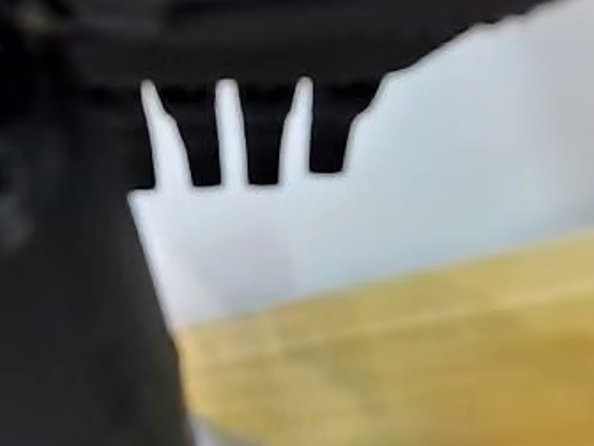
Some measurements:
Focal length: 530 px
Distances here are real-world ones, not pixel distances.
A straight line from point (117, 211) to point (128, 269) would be 0.008 m long.
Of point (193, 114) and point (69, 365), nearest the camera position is point (69, 365).
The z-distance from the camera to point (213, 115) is 0.105 m.
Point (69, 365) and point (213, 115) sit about 0.056 m from each other.
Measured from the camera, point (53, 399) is 0.067 m away.
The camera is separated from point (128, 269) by 0.073 m.
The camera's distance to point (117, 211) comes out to 0.071 m.
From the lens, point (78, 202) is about 0.065 m away.
